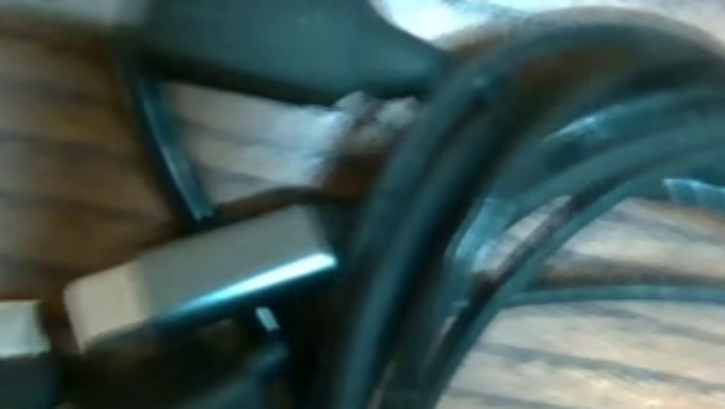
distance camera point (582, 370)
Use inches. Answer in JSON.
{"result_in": 4.2}
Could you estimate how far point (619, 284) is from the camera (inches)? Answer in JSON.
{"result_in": 4.2}
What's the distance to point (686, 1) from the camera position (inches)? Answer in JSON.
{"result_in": 4.1}
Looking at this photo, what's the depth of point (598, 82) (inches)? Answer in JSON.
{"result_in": 3.8}
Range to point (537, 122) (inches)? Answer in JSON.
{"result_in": 3.7}
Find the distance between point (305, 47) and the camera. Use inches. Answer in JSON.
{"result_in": 3.4}
